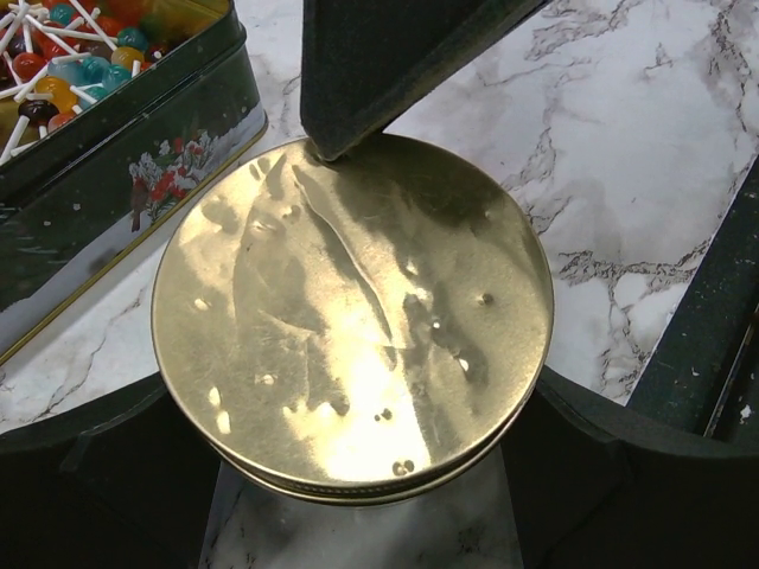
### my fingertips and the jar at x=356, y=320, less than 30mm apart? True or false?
false

